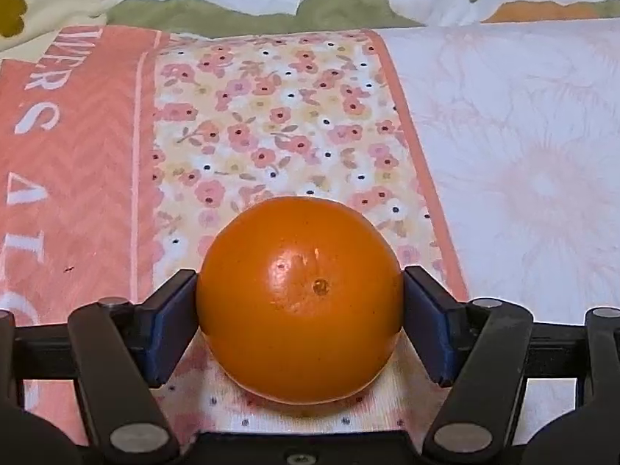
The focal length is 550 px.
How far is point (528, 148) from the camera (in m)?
0.23
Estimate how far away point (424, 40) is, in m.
0.26
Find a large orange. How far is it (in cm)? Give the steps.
Position in the image: (301, 282)
Edge pixels: (196, 300), (402, 300)
Size in pixels = 402 − 196 = 206 px
True size ≈ 5.2 cm
Depth = focal length × true size ÷ size in pixels = 550 × 5.2 ÷ 206 = 13.9 cm
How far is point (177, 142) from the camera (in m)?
0.22
